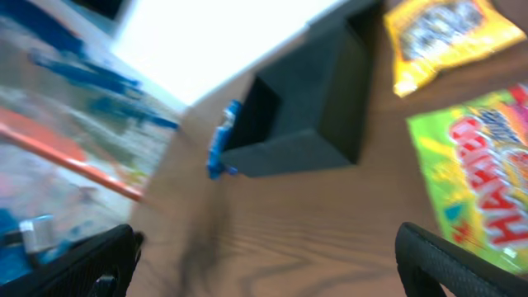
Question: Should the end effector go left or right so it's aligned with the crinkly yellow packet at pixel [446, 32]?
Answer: right

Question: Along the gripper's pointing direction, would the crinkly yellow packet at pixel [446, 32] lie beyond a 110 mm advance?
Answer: yep

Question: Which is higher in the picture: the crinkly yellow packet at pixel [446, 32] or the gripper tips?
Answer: the crinkly yellow packet at pixel [446, 32]

